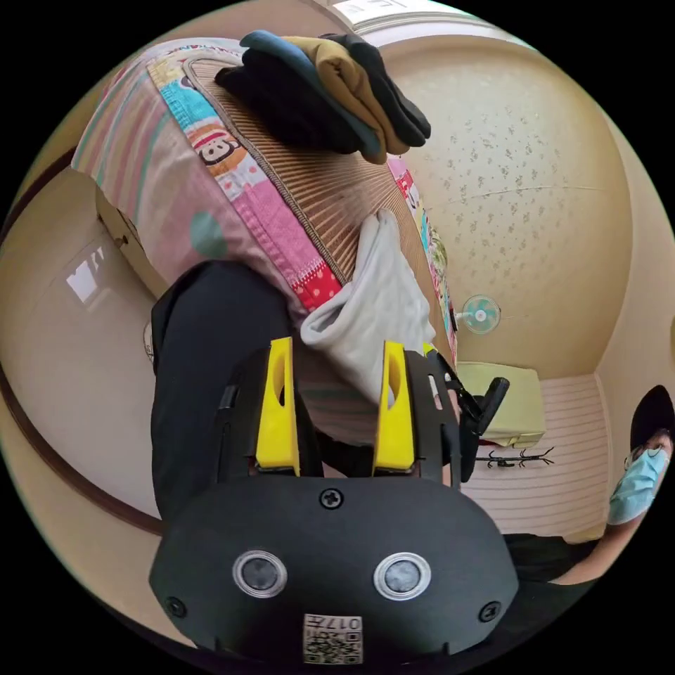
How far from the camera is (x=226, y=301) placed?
0.725 ft

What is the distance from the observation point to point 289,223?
0.25m

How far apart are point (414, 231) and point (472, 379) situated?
274.5 centimetres

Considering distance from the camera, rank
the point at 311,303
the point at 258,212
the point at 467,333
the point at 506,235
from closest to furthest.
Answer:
the point at 258,212 → the point at 311,303 → the point at 506,235 → the point at 467,333

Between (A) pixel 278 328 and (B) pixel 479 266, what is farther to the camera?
(B) pixel 479 266

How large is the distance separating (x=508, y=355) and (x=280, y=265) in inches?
141.83

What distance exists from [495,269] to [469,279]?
35.6cm

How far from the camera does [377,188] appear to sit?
609 mm

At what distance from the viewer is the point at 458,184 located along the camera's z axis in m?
1.39

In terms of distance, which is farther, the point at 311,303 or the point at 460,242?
the point at 460,242

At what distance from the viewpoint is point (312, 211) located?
0.914ft

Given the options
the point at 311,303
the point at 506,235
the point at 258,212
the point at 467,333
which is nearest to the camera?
the point at 258,212

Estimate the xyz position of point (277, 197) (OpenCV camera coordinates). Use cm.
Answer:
(-9.0, -20.6, 22.7)

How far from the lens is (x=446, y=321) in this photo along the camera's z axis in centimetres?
172.8

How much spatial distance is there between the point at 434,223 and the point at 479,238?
1.730 feet

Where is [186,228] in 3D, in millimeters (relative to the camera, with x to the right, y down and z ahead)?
(-240, -178, 220)

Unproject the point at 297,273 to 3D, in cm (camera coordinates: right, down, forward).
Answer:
(-6.5, -10.3, 27.7)

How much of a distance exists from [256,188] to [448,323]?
1996 millimetres

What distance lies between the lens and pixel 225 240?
236 mm

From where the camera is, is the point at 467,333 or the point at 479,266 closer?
the point at 479,266

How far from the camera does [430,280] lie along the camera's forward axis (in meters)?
1.23

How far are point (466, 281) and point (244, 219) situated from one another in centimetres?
260.1

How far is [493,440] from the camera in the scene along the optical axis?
2.35 m
